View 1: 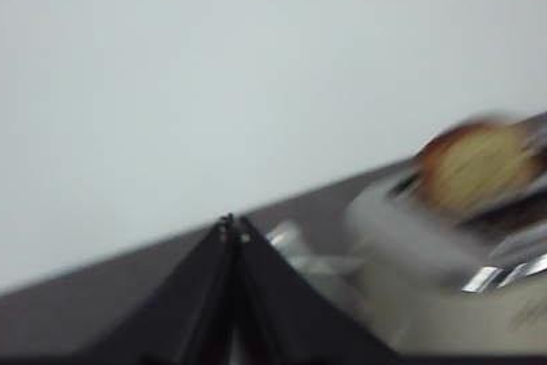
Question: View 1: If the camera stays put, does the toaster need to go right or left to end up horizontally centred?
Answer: Left

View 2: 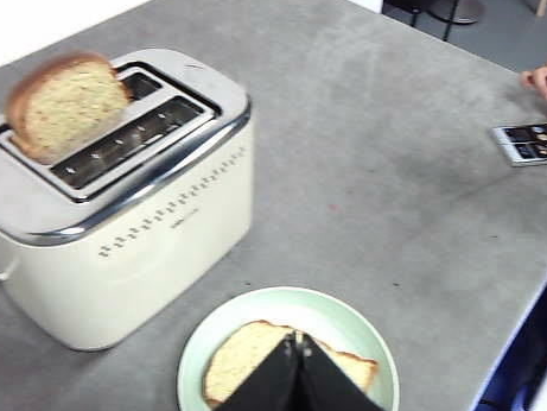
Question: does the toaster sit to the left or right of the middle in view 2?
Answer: Left

